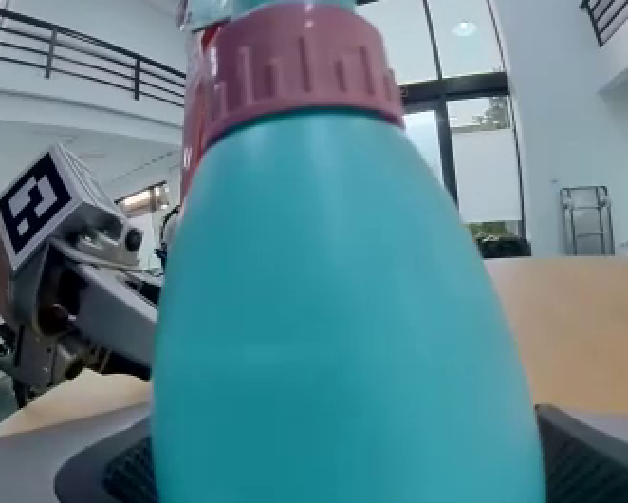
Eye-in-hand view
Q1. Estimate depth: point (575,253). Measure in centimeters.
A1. 250.1

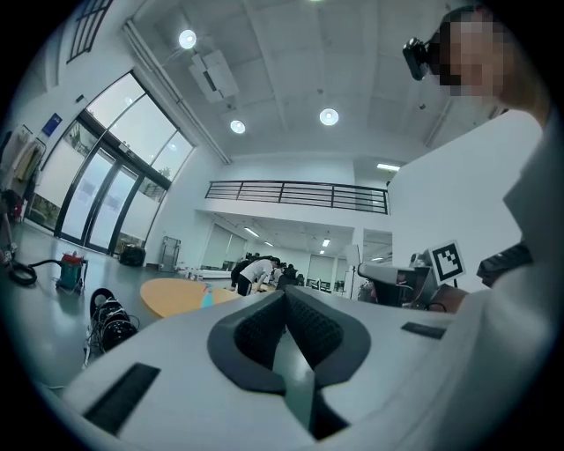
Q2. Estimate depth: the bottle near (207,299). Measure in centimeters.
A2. 70.1

